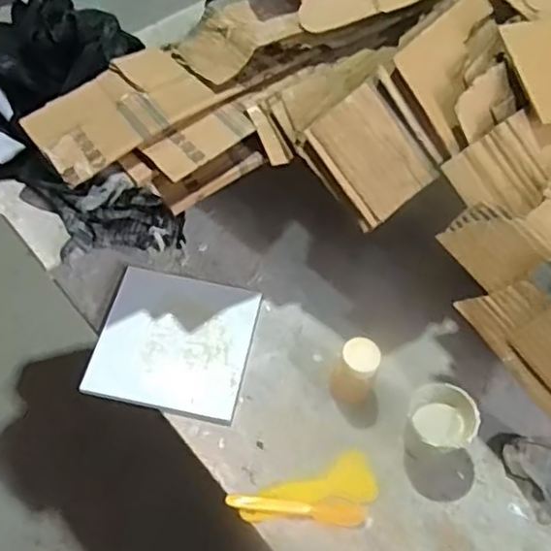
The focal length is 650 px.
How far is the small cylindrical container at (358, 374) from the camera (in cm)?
63.6
